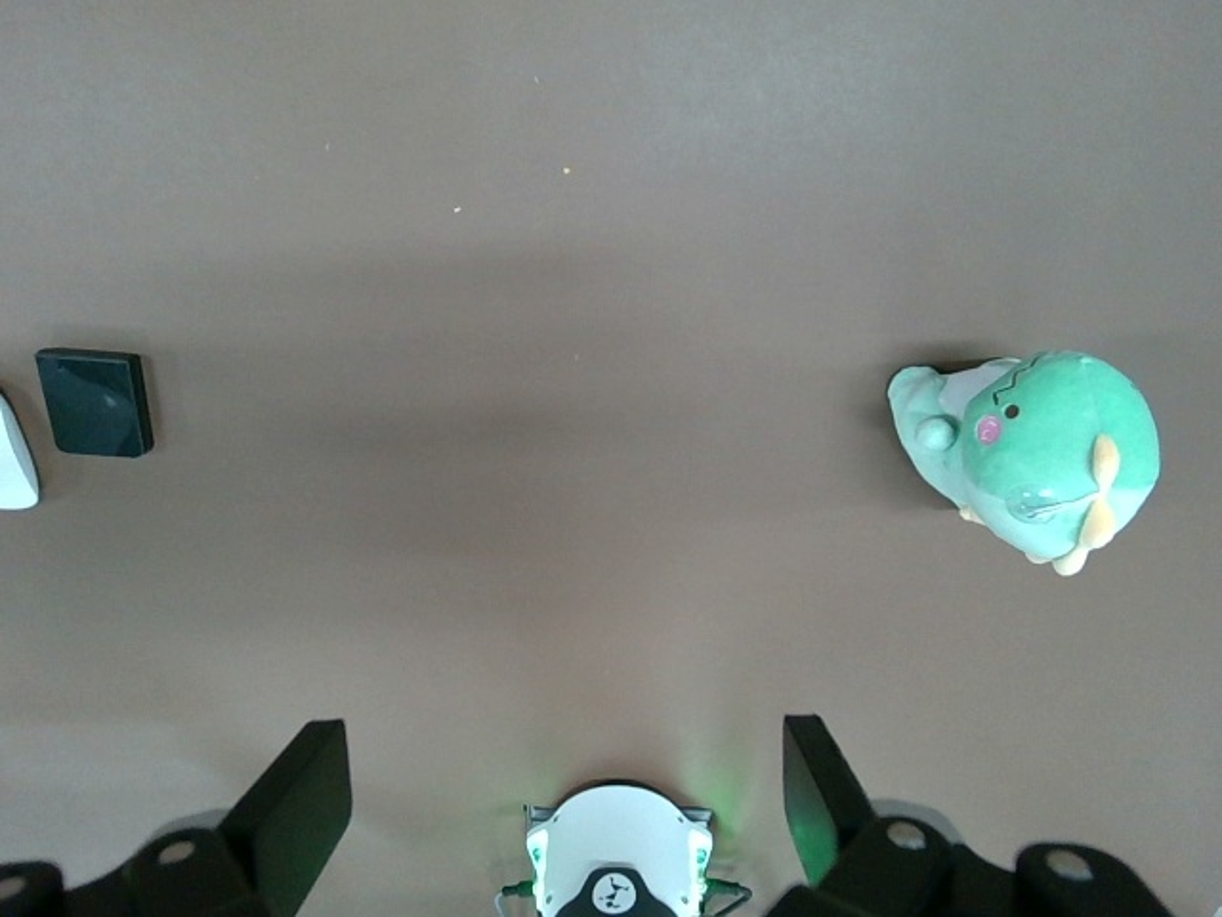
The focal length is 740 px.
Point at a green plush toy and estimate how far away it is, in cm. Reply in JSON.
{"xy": [1041, 444], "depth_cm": 40.8}
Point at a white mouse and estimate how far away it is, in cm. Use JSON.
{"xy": [20, 478], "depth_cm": 60.3}
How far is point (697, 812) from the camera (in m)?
0.737
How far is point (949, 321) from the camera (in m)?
0.548
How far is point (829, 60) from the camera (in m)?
0.486
